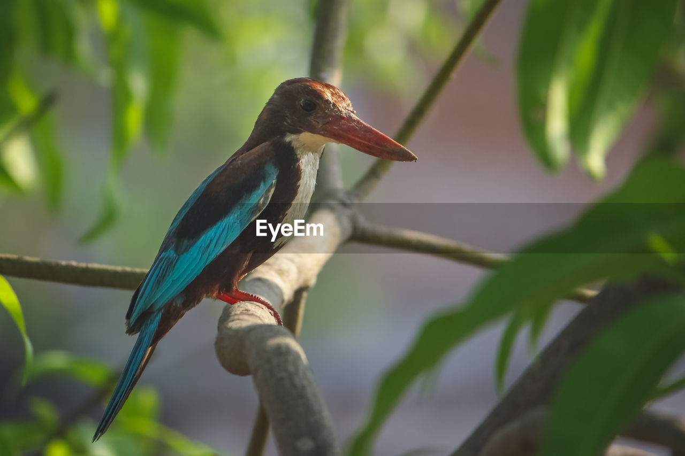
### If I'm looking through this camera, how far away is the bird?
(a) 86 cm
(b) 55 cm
(b)

